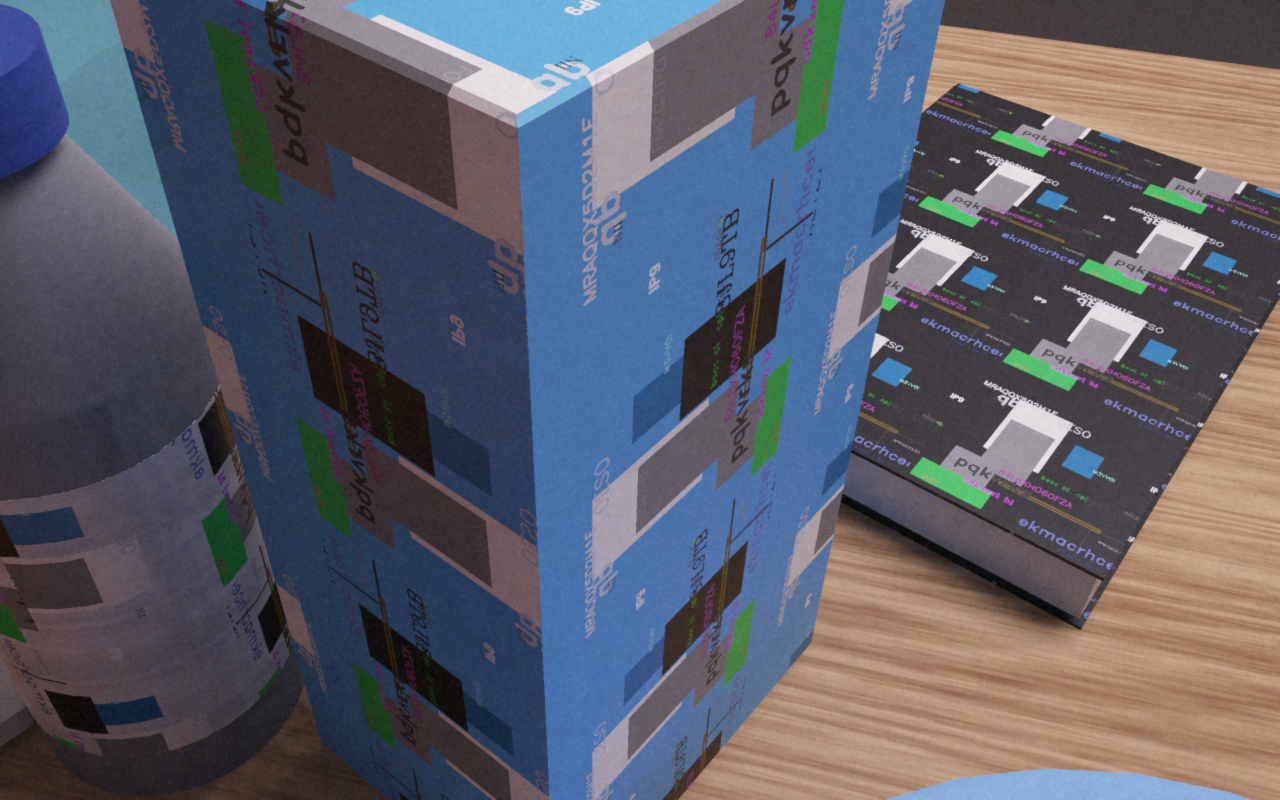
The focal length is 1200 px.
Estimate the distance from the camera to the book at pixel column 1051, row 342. The book at pixel column 1051, row 342 has a depth from the camera of 32.3 cm.
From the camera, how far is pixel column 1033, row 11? Pixel column 1033, row 11 has a depth from the camera of 243.2 cm.
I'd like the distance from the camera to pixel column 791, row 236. Seen from the camera, pixel column 791, row 236 lies at a depth of 16.2 cm.
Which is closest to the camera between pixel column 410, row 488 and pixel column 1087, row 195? Of pixel column 410, row 488 and pixel column 1087, row 195, the shallower in depth is pixel column 410, row 488.
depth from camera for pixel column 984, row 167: Pixel column 984, row 167 has a depth from the camera of 38.8 cm.
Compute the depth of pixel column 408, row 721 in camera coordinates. Pixel column 408, row 721 is at a depth of 20.7 cm.
